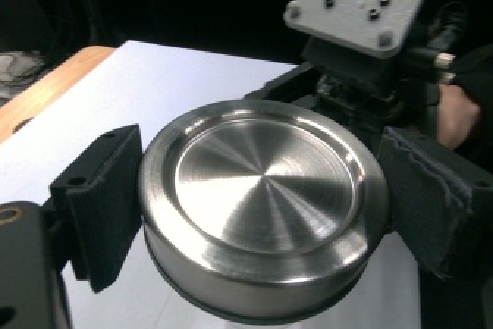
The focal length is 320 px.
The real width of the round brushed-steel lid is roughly 7 centimetres.
